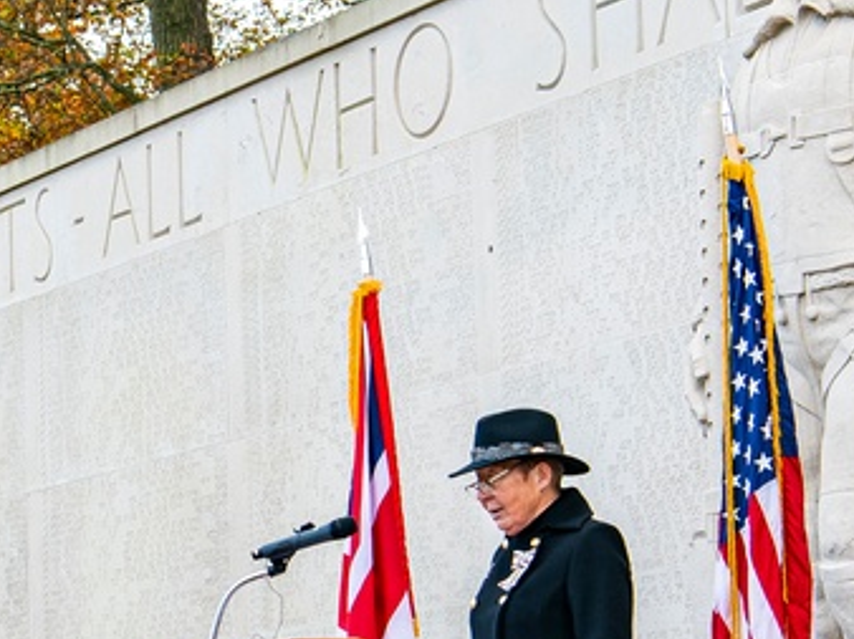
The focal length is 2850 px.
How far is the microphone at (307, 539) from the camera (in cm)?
762.3
